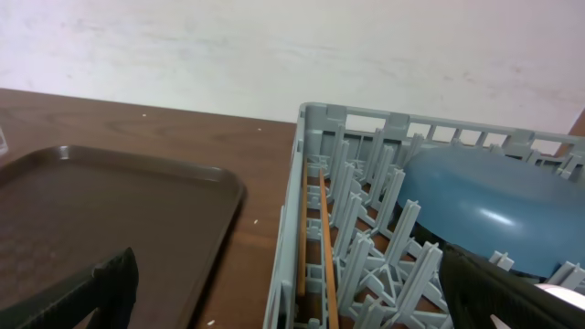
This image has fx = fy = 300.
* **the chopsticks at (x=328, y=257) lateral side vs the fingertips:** Right
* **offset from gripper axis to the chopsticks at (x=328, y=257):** Right by 37 mm, then down by 132 mm
